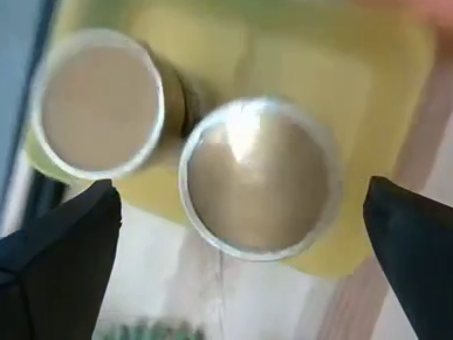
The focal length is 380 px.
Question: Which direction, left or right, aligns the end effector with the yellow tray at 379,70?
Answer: Right

